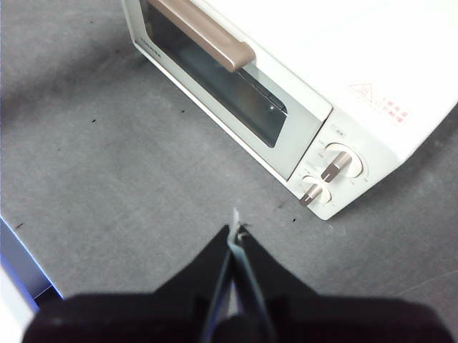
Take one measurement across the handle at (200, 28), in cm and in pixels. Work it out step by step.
Actual size: about 2.4 cm
Edges: (192, 39), (210, 18)
Size in pixels = sqrt((210 - 192)^2 + (39 - 18)^2) = 28 px
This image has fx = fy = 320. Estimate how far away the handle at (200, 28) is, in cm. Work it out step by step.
Distance = focal length * actual size / size in pixels = 320 * 2.4 / 28 = 27.4 cm
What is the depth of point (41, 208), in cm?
38.8
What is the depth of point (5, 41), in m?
0.479
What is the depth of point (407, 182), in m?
0.451
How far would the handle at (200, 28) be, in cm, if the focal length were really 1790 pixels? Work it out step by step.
Distance = focal length * actual size / size in pixels = 1790 * 2.4 / 28 = 153.4 cm
